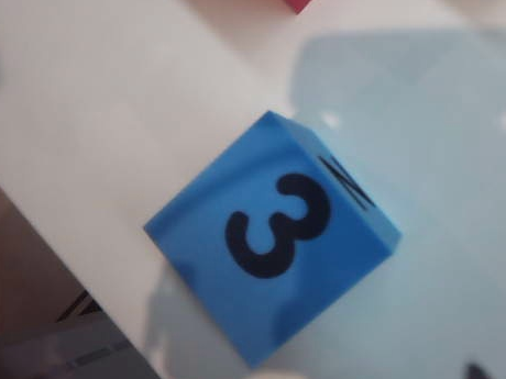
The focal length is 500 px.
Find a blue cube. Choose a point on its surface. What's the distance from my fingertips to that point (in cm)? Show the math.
Where the fingertips would meet: pixel (263, 375), depth ≈ 9.6 cm
Blue cube: pixel (271, 237), depth ≈ 13.4 cm
Forward = object depth - fingertip depth = 13.4 - 9.6 = 3.8 cm
Right of the fingertips ≈ -0.1 cm
Down from the fingertips ≈ -2.2 cm
Straight-line distance = √(forward² + right² + down²) = √(3.8² + (-0.1)² + (-2.2)²) = 4.4 cm
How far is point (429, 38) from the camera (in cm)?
17.4
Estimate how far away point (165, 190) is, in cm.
19.6
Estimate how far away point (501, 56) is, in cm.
16.8
